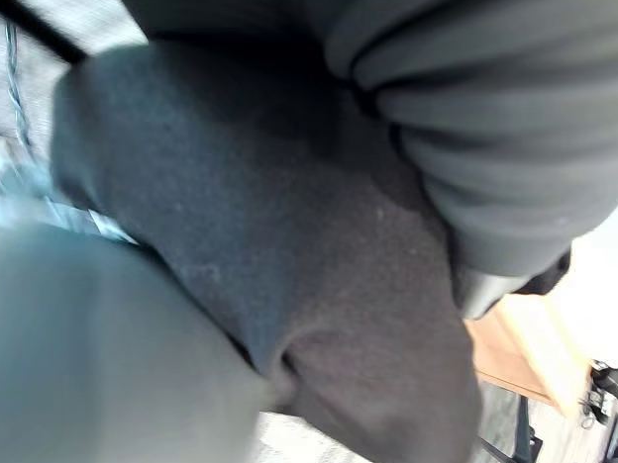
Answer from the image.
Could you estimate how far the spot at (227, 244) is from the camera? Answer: 7.9 cm.
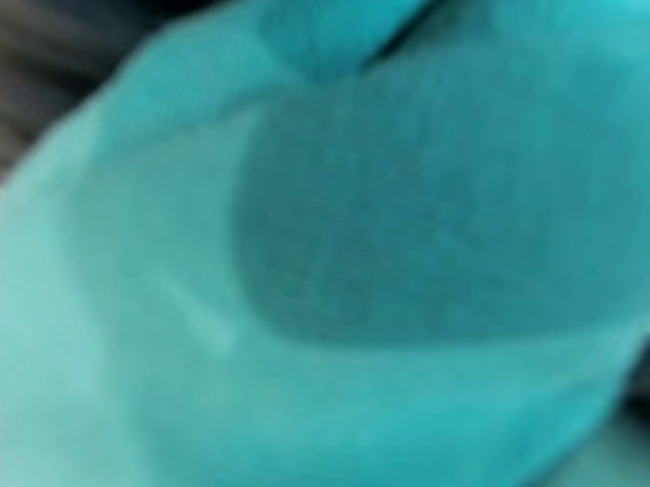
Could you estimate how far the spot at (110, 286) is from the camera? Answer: 5.1 cm.
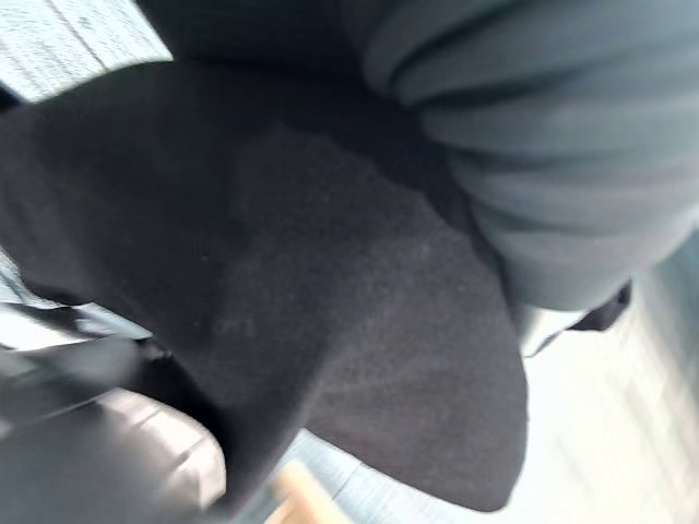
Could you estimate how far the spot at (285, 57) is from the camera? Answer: 8.5 cm.
